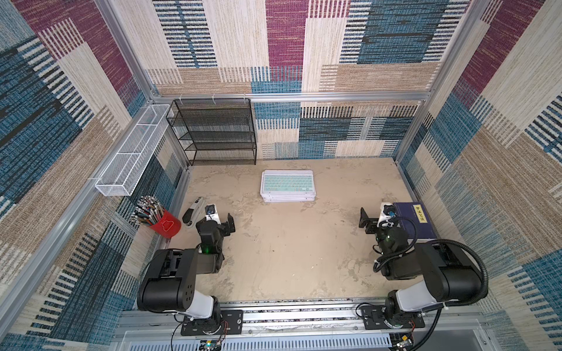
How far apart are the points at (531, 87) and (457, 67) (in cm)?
31.7
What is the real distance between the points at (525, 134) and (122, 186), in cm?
112.4
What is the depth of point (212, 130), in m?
1.115
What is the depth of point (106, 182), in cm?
67.3
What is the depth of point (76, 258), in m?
0.611
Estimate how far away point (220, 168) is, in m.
1.206
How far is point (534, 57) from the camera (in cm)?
57.5
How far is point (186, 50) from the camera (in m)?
0.816
